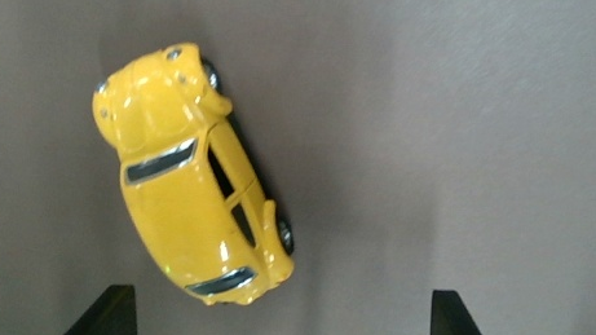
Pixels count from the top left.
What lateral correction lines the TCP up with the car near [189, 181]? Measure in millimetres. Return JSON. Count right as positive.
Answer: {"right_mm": -33}
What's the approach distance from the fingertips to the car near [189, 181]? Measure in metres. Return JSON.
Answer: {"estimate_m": 0.011}
